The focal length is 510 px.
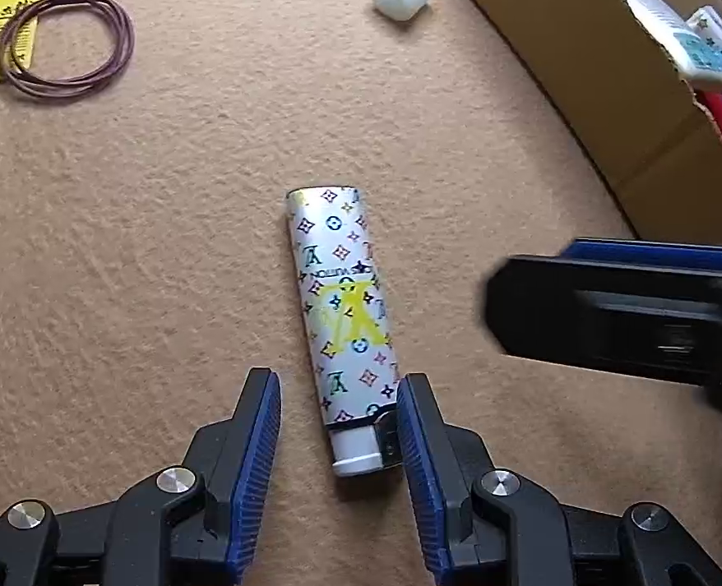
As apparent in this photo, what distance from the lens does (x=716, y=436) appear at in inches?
7.36

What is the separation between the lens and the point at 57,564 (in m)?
0.062

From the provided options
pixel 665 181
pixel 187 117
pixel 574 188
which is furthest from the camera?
pixel 574 188

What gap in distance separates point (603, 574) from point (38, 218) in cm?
16.1

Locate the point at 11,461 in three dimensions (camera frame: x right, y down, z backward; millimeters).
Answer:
(-90, 47, -104)

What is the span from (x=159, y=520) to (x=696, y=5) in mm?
378

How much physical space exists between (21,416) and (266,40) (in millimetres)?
151

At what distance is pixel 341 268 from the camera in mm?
138

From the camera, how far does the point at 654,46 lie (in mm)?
148

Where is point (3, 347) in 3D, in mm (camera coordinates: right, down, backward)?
(-96, 17, -112)

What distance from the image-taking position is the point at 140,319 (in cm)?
12.8

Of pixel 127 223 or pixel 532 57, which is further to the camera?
pixel 532 57

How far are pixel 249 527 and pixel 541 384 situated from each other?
0.115 metres

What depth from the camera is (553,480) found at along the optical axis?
0.505ft

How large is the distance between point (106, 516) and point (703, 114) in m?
0.208

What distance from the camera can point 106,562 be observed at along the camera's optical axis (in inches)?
2.35

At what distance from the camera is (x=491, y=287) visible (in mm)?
94

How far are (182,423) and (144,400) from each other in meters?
0.012

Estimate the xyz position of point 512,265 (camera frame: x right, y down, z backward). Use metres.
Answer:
(0.028, -0.005, -0.091)

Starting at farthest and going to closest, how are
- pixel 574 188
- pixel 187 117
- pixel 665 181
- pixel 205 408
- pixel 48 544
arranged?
1. pixel 574 188
2. pixel 665 181
3. pixel 187 117
4. pixel 205 408
5. pixel 48 544

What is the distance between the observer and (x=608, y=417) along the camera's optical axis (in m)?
0.168

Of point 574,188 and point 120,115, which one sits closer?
point 120,115

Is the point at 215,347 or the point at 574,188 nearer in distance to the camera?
the point at 215,347
